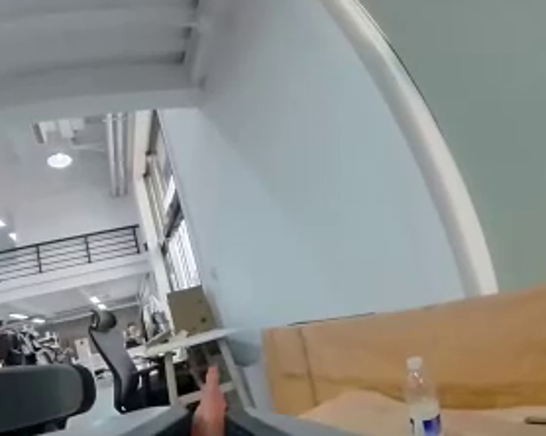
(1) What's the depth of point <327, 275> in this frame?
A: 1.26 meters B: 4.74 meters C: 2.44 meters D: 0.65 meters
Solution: A
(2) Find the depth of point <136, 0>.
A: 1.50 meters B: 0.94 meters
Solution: A
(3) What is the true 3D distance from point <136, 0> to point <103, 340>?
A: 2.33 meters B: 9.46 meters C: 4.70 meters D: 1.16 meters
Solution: A
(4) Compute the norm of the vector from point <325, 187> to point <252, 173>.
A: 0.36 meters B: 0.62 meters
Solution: B
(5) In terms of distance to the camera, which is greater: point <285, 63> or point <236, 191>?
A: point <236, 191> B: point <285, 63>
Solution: A
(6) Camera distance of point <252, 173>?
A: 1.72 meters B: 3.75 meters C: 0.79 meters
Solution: A
